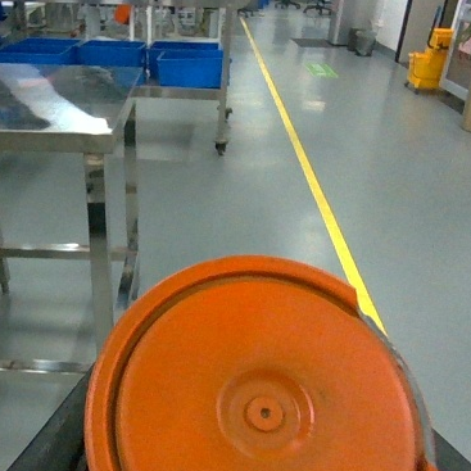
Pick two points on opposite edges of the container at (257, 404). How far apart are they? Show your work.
Physical span ≈ 4.6 cm
Edges: (86, 404), (422, 404)
Span in the image = 422 - 86 = 336 px
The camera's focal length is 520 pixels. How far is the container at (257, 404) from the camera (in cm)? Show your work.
Distance = focal length · physical span / span in the image = 520 · 4.6 / 336 = 7.1 cm
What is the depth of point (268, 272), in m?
0.071
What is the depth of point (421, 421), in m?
0.069
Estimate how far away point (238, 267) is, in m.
0.072
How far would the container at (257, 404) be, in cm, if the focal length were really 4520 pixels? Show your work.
Distance = focal length · physical span / span in the image = 4520 · 4.6 / 336 = 61.9 cm
